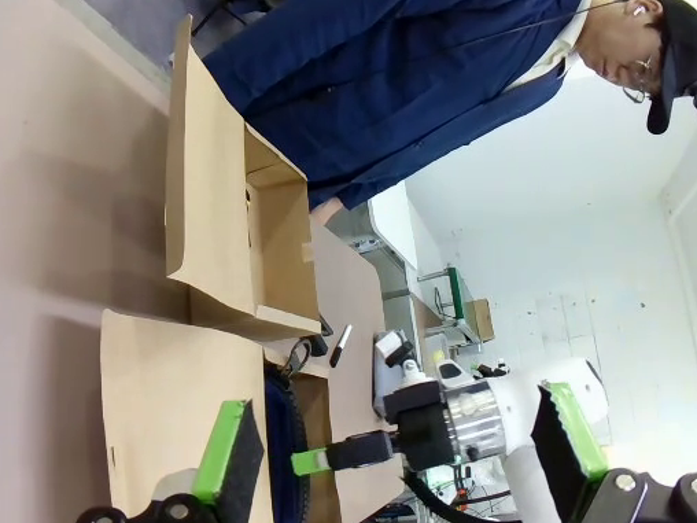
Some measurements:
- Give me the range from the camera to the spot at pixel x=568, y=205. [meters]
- Roughly 3.669 meters
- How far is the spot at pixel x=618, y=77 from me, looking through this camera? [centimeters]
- Roughly 70.5 centimeters
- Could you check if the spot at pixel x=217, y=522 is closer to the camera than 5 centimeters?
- Nope
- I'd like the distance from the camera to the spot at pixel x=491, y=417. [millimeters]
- Roughly 470 millimeters
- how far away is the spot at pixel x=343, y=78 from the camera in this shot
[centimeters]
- Roughly 76.3 centimeters
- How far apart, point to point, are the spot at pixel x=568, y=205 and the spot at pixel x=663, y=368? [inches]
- Roughly 58.2 inches
